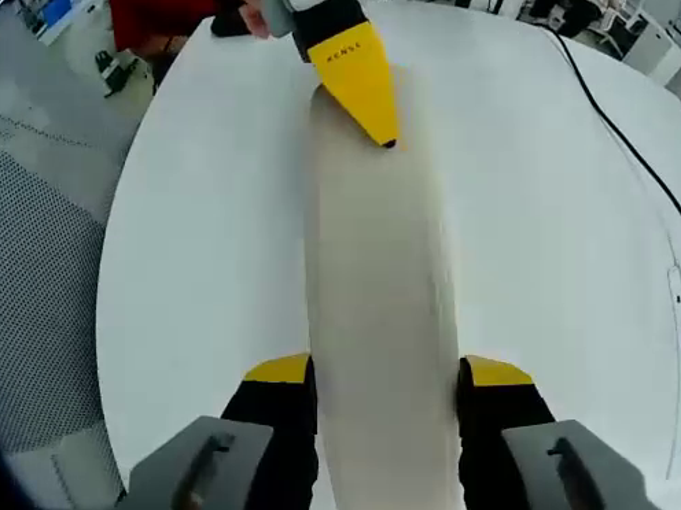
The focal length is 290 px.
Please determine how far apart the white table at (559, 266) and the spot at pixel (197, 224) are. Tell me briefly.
They're about 27.9 cm apart.
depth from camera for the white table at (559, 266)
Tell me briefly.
Approximately 17.6 cm.
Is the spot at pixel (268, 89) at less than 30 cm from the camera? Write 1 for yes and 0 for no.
1
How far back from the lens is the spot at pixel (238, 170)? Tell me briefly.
Somewhere near 21.2 cm.
